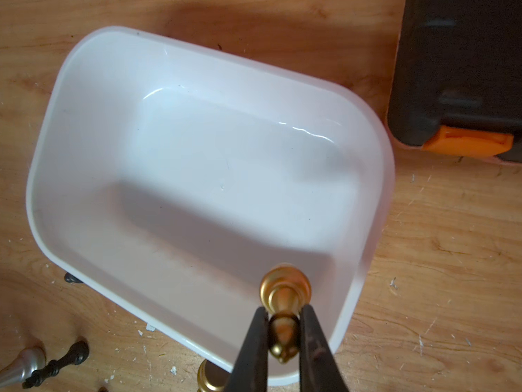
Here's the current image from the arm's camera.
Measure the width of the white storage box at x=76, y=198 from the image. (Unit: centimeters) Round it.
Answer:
17 cm
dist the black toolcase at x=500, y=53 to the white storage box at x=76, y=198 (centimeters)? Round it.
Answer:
31 cm
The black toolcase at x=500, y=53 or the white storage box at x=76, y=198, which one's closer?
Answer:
The black toolcase
